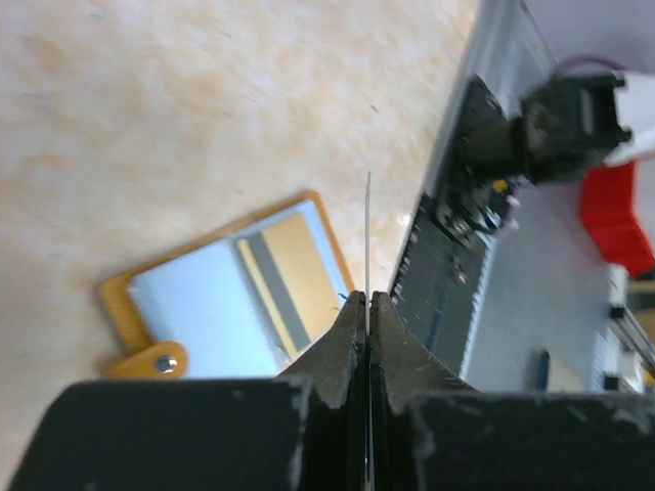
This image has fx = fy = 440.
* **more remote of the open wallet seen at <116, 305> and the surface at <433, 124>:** the surface at <433, 124>
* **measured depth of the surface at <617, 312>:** 0.727 meters
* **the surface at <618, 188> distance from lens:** 0.645 meters
